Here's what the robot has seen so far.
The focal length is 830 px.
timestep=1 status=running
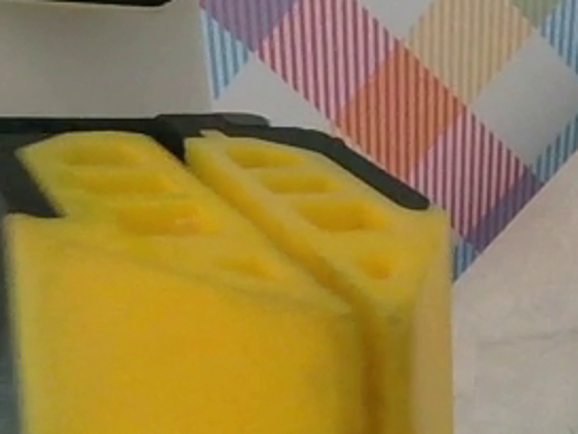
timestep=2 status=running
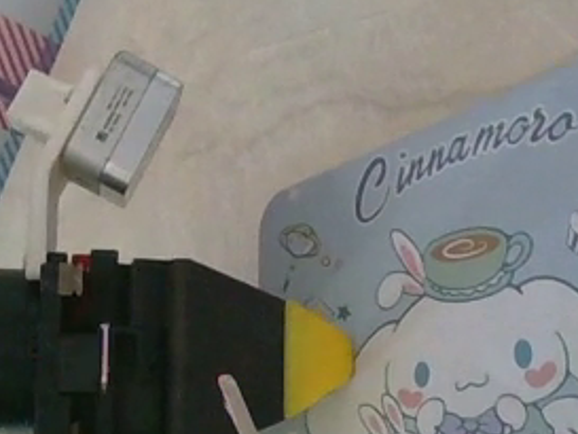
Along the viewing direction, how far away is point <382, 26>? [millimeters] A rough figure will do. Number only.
425

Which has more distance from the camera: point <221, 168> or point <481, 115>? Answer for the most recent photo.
point <221, 168>

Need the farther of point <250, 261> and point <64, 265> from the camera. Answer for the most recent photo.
point <250, 261>

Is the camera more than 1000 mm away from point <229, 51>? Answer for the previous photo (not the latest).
Nope

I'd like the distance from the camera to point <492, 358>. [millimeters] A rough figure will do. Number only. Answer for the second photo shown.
233

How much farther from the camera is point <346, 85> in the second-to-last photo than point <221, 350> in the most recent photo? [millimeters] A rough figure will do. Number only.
483

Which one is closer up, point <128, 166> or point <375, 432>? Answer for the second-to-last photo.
point <375, 432>

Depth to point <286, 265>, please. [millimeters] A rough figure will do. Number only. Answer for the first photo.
82

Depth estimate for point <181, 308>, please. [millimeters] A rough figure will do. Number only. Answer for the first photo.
76

